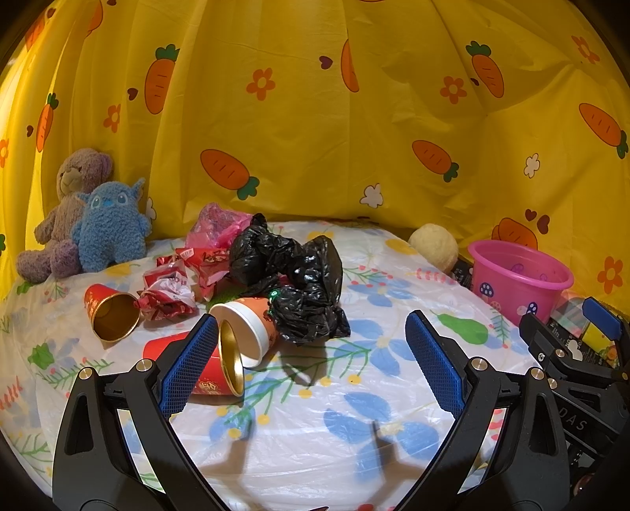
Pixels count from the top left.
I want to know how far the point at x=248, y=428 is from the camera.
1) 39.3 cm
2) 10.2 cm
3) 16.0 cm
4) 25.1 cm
3) 16.0 cm
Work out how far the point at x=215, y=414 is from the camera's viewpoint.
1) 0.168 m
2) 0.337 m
1) 0.168 m
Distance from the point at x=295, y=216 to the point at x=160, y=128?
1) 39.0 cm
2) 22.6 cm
1) 39.0 cm
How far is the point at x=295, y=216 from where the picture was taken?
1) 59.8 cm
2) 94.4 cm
1) 59.8 cm
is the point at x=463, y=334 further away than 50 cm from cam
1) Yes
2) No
2) No
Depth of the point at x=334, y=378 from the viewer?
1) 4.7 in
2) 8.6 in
2) 8.6 in
